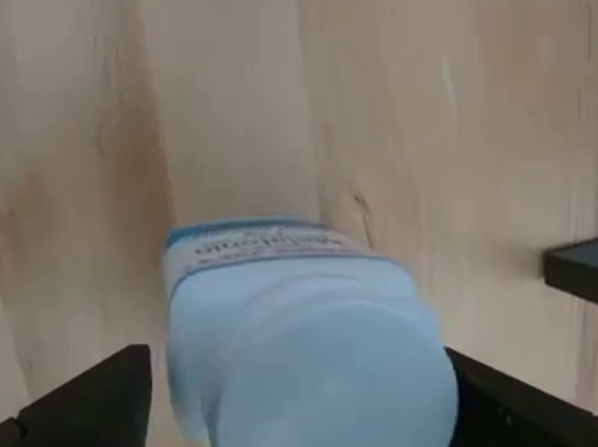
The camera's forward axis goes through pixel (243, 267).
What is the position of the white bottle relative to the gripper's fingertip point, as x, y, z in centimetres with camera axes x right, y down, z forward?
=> (0.1, -0.2, -2.3)
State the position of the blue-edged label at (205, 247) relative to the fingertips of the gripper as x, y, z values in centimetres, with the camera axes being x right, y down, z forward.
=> (-1.8, -2.3, 1.9)
